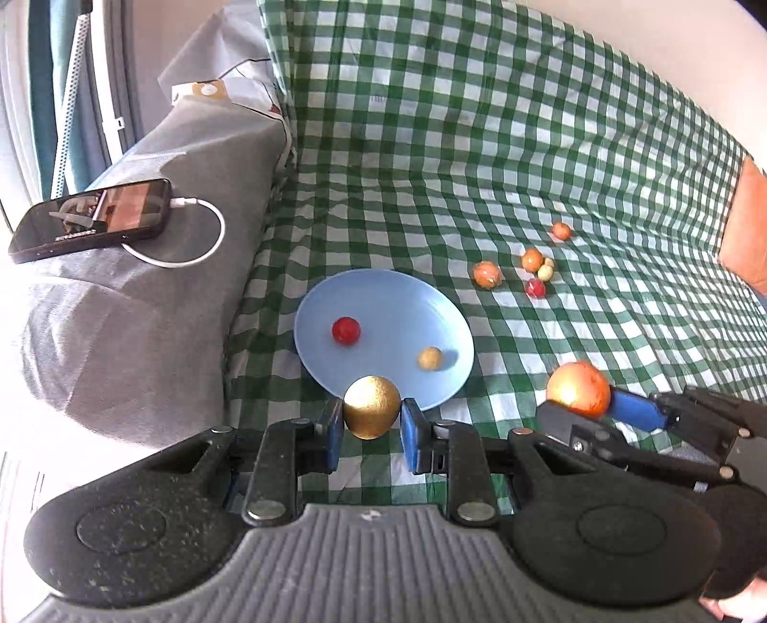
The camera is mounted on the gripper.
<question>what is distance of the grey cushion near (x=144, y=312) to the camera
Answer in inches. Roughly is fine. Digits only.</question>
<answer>9</answer>
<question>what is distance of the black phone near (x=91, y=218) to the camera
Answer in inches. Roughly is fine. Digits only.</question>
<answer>9</answer>
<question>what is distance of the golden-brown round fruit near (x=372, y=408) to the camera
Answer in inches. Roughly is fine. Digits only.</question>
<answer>5</answer>
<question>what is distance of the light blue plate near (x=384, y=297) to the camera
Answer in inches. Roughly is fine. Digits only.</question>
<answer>17</answer>
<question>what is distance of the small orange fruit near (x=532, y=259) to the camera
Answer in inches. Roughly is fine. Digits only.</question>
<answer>21</answer>
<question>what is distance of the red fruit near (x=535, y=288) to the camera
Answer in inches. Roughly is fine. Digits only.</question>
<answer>20</answer>
